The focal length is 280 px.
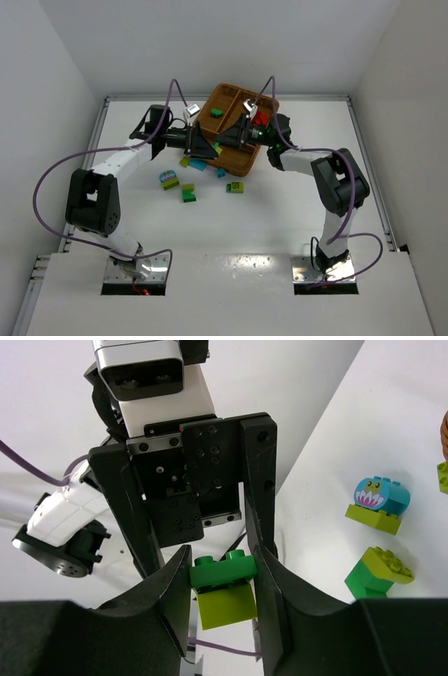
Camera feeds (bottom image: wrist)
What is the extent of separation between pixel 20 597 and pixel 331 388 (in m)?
1.272

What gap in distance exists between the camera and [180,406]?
0.175 m

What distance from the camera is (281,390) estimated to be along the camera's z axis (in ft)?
2.161

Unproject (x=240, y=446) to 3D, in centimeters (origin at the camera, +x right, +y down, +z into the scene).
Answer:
(0.8, -4.4, 18.4)

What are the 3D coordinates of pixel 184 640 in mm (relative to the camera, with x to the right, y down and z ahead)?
(-17, 50, 105)

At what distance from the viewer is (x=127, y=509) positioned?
16.8cm

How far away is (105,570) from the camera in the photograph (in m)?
0.470

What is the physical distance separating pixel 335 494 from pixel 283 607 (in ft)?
1.434

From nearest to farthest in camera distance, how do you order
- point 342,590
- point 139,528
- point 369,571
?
point 139,528 → point 369,571 → point 342,590

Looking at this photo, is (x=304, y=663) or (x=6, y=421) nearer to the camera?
(x=304, y=663)

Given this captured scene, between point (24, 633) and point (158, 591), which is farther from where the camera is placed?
point (158, 591)

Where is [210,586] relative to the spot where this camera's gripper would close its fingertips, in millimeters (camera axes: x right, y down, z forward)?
(-7, 17, -7)

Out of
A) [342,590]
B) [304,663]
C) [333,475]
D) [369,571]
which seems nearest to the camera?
[304,663]

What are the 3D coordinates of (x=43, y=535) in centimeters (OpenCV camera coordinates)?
(-27.0, 3.5, 39.7)

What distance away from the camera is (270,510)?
0.182 meters

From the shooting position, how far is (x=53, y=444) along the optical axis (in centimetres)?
67.4

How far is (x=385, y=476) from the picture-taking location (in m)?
0.374

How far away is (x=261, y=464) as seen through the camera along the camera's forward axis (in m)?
0.176

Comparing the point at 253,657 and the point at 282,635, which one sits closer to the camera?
the point at 282,635

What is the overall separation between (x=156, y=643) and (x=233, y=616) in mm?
83

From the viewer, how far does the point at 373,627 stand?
3.5 cm

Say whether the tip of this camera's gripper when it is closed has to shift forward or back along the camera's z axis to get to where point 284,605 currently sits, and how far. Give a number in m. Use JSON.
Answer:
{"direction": "back", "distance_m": 0.075}

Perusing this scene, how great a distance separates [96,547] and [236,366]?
1.605ft

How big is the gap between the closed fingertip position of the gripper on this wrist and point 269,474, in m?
0.062

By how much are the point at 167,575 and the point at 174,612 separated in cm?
1.6

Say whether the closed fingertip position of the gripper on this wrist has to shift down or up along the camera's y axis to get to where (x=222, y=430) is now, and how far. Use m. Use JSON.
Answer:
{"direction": "up", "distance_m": 0.074}

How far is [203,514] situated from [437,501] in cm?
25.4
